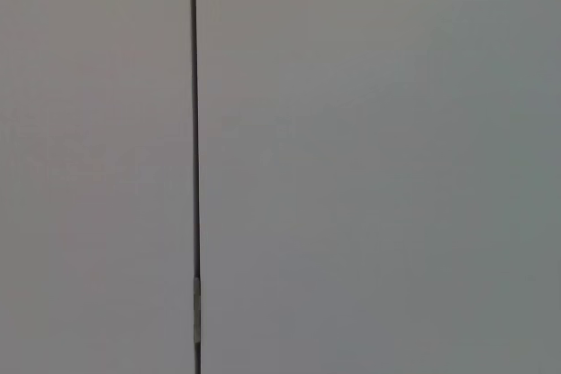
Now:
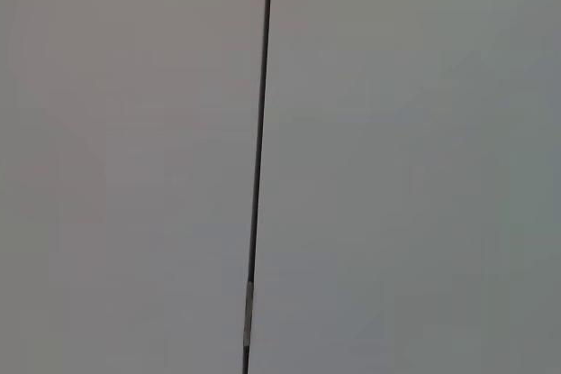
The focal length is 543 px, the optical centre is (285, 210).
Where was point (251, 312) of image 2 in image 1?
[200, 308]
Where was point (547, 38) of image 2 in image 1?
[475, 14]
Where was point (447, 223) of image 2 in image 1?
[389, 205]
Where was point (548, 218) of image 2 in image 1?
[487, 193]
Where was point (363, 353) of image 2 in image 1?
[315, 340]
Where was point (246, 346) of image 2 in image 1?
[197, 343]
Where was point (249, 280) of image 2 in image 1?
[196, 276]
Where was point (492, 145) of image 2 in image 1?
[427, 124]
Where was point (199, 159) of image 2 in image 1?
[136, 157]
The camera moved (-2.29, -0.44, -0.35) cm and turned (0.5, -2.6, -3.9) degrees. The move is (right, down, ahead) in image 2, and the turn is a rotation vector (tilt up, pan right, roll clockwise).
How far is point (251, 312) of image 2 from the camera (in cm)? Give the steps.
Match in image 1: (200, 308)
Lens distortion: small
With the camera's turn undone = (200, 308) rotated by (-0.5, 2.6, 3.9) degrees = (218, 307)
Disparity in x = 218 - 251 = -33 px
Pixels from centre = 218 - 285 = -67 px
Depth = (focal length × move right - pixels from centre × move ahead) / disparity = (543 × (-2.29) - (-67) × (-0.35)) / (-33) = (-1243.47 - 23.45) / (-33) = -1266.92 / (-33) = 38.4 cm
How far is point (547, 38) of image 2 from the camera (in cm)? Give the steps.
Match in image 1: (475, 14)
Lens distortion: small
With the camera's turn undone = (475, 14) rotated by (-0.5, 2.6, 3.9) degrees = (516, 30)
Disparity in x = 516 - 547 = -31 px
Pixels from centre = 516 - 285 = 231 px
Depth = (focal length × move right - pixels from centre × move ahead) / disparity = (543 × (-2.29) - 231 × (-0.35)) / (-31) = (-1243.47 - (-80.85)) / (-31) = -1162.62 / (-31) = 37.5 cm
